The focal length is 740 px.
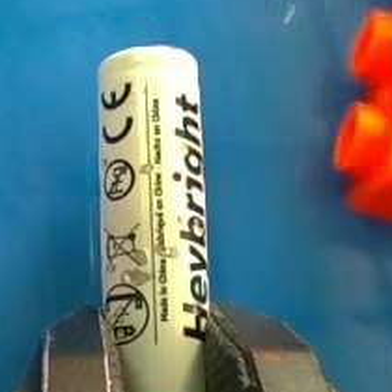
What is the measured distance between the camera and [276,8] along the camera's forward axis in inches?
5.53

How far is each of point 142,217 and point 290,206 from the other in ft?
0.120

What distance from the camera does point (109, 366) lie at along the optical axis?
8.1 cm

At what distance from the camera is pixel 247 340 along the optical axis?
0.087 metres

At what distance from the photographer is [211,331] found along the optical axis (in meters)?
0.093

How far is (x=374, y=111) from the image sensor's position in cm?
12.6

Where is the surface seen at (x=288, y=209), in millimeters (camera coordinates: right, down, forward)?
(15, 3, 127)

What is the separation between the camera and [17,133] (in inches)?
4.88

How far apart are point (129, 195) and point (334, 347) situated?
4.4cm

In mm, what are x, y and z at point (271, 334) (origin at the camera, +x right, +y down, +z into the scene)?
(9, 16, 89)

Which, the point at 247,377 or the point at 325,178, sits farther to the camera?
the point at 325,178

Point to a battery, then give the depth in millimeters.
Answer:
(154,219), 98 millimeters

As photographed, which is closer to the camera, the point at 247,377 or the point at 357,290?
the point at 247,377

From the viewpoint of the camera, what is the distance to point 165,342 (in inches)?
3.70

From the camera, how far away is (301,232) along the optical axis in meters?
0.126

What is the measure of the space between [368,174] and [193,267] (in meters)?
0.040

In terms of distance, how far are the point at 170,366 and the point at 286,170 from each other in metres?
0.048
